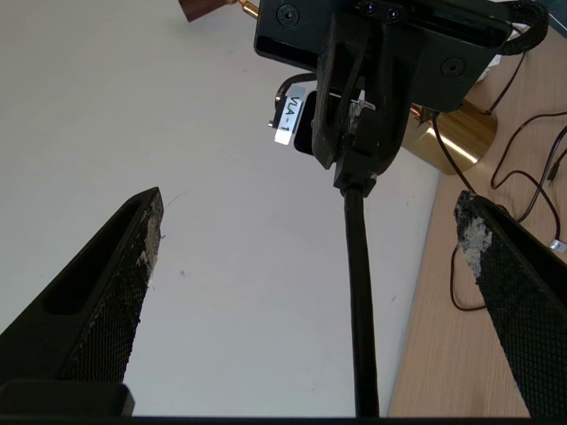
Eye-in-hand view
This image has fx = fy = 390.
Between point (0, 296) and point (40, 89), which is further from where the shot was taken? Use a full sentence.
Depth comparison of point (40, 89) and point (0, 296): the farther is point (40, 89).
How far is point (426, 338) from me, looking through this camera? I need it in cm. Tell me briefly.
The distance from the camera to point (426, 338) is 50.9 cm.
Point (103, 301) — depth? I need it in cm. Tell me briefly.
The photo places point (103, 301) at a depth of 6.5 cm.
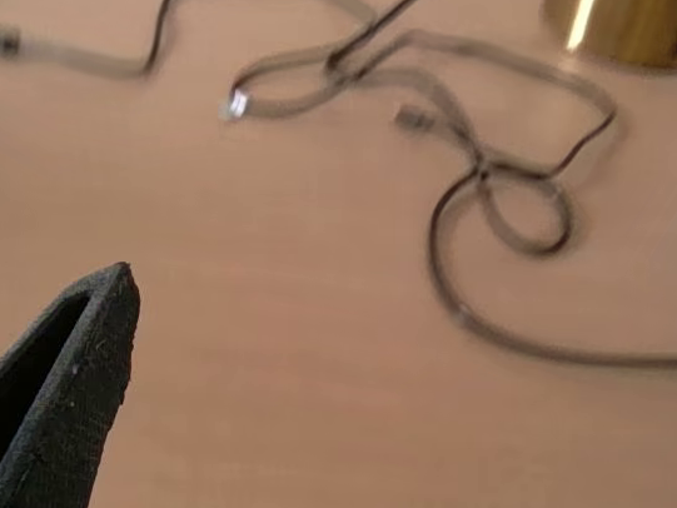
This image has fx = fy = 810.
Between point (437, 115) and point (19, 303), which is further from where the shot was taken? Use a full sentence.
Depth comparison of point (19, 303) and point (437, 115): the farther is point (437, 115).
How far is point (335, 121) from me, looking through this camera? I need it in cm. Tell me briefly.
The distance from the camera to point (335, 121) is 45.3 cm.
Point (660, 288) — depth? I need it in cm. Tell me briefly.
The photo places point (660, 288) at a depth of 37.8 cm.
